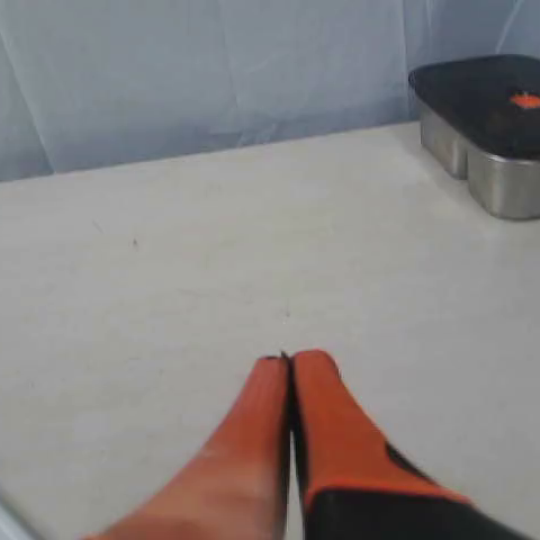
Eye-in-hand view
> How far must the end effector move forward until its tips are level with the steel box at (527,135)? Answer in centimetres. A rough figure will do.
39
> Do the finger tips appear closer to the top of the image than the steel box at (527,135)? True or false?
false
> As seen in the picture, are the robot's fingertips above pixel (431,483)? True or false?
true
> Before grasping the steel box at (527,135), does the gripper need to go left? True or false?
false
